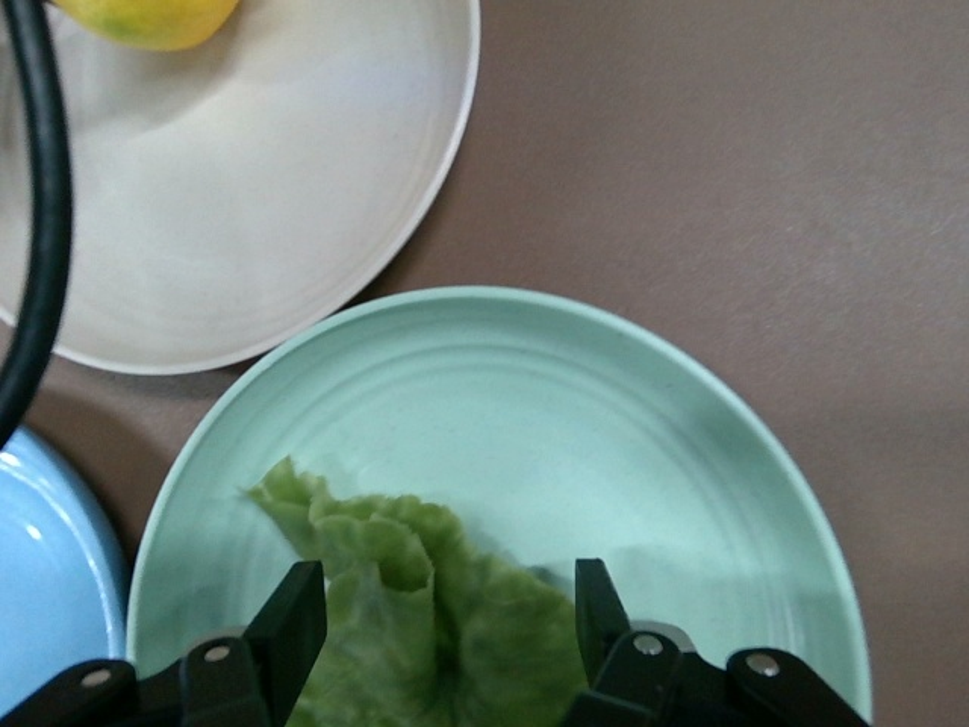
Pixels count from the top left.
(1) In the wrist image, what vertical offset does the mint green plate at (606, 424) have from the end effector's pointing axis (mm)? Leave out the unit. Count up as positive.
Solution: 42
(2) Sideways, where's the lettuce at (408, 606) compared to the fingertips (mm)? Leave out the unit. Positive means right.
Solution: -10
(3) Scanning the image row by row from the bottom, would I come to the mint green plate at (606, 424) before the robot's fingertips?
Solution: no
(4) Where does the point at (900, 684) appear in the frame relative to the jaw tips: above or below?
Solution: below
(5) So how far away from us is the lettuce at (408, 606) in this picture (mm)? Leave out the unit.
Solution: 153
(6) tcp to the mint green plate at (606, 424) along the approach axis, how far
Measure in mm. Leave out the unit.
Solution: 8
